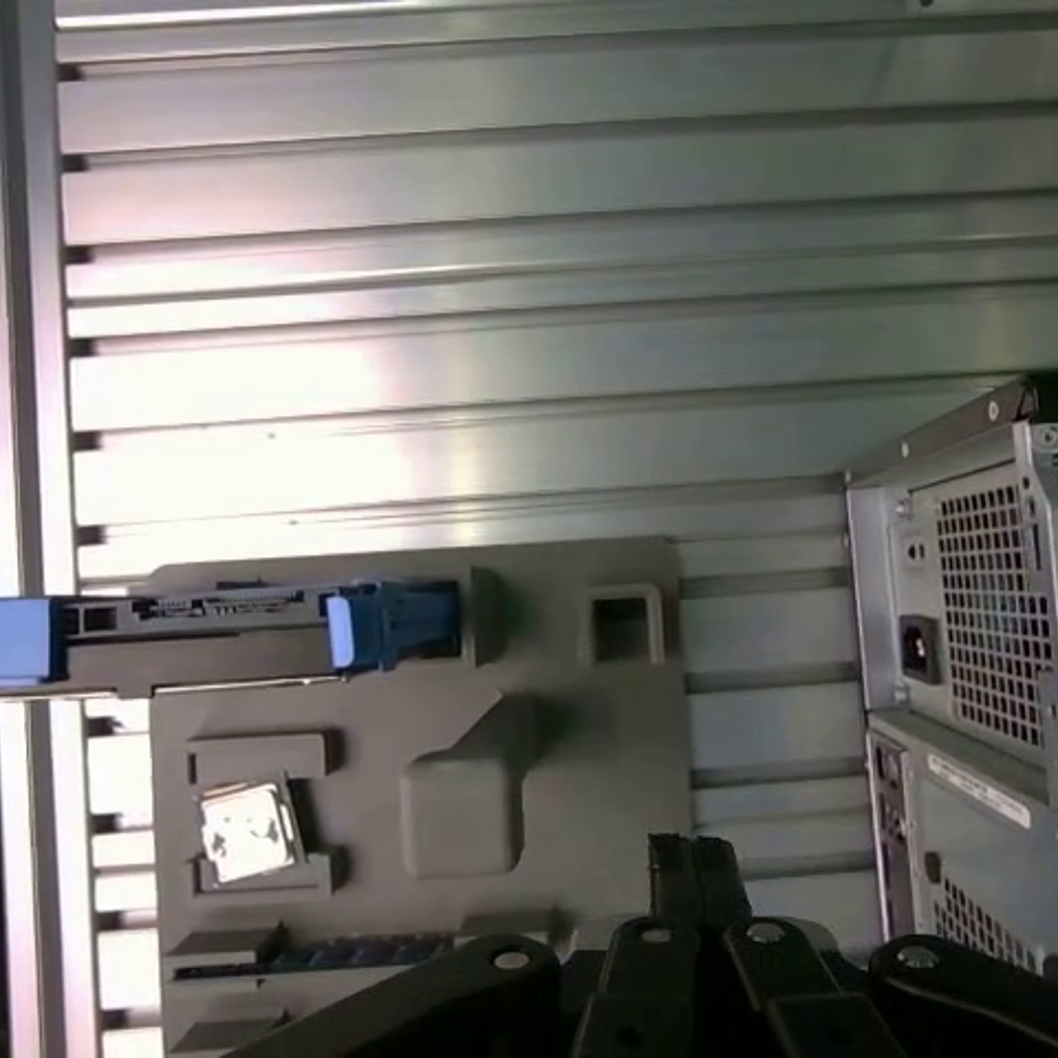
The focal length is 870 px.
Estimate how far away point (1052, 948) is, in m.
0.210
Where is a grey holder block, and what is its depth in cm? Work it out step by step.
Position in the image: (463, 816)
Opposite edges: (402, 787), (521, 787)
Size in the image = 521 − 402 = 119 px
Actual size ≈ 3.0 cm
Distance from the camera = focal length × actual size / size in the image = 870 × 3.0 / 119 = 21.9 cm
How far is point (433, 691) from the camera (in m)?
0.356
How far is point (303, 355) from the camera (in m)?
0.367
